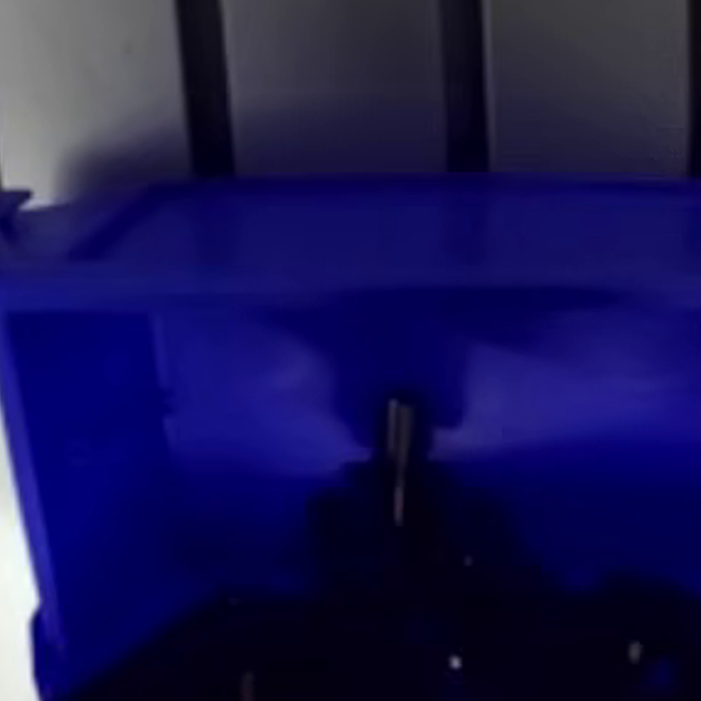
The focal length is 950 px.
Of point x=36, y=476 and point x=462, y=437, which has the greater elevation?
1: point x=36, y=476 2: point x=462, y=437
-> 1
